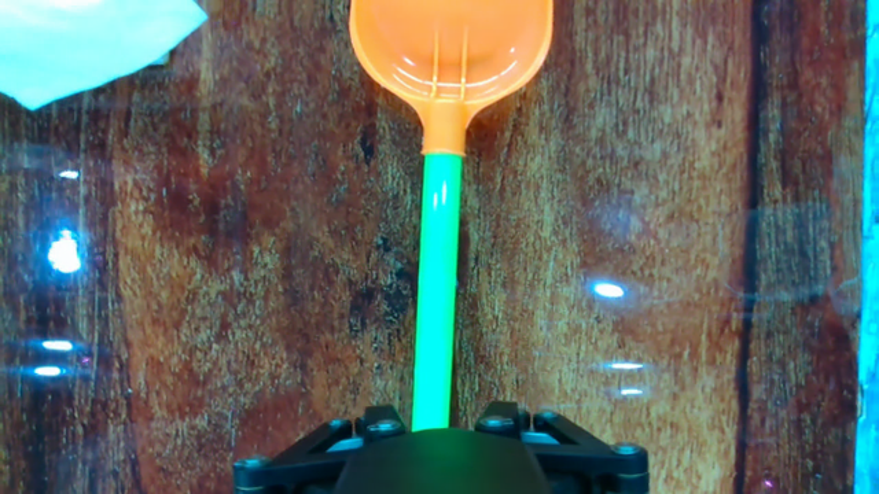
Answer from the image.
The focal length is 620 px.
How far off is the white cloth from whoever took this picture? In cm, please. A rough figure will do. 30
